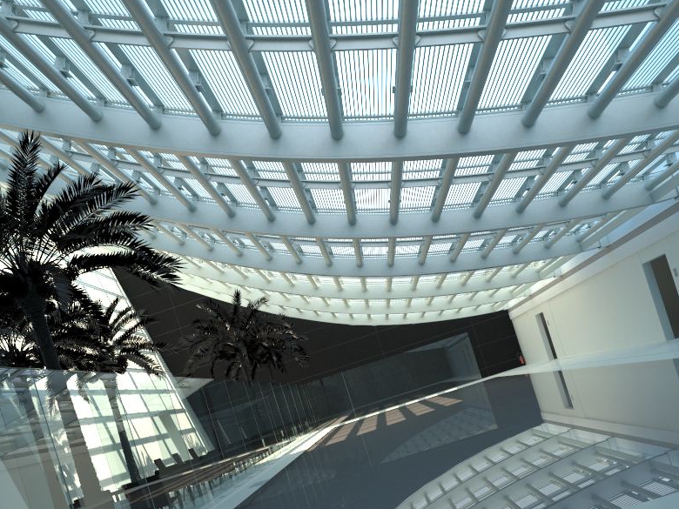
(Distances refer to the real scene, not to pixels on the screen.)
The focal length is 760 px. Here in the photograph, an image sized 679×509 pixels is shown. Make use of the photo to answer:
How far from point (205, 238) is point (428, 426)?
429 inches

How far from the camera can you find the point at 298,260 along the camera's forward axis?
23715mm

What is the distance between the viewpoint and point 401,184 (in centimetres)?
1522

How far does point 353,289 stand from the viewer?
98.9 feet

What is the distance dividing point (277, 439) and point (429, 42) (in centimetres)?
1867

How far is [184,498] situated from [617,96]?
31.5 feet

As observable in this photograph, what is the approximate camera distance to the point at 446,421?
1728cm

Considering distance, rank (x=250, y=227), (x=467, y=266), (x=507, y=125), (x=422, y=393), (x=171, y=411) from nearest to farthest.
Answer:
(x=507, y=125) → (x=171, y=411) → (x=250, y=227) → (x=467, y=266) → (x=422, y=393)

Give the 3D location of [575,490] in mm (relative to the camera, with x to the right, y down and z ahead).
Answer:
(1790, 1765, 5577)

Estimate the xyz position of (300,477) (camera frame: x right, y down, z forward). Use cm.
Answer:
(-74, 429, 1427)

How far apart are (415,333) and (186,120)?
3134 cm

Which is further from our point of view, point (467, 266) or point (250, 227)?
point (467, 266)

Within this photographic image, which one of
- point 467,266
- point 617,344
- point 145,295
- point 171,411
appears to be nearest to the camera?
point 171,411

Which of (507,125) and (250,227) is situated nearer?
(507,125)

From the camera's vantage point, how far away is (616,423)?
8.51 metres

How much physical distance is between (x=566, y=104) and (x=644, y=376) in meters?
4.86

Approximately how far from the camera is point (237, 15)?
928 cm

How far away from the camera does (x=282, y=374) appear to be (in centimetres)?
4232

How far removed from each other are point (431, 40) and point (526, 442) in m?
4.86

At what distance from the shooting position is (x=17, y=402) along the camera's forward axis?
27.3 ft

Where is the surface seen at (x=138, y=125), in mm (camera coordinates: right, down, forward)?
(-3158, -1985, 12396)

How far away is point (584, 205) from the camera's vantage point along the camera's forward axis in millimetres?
17915

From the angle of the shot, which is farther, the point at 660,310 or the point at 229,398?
the point at 660,310
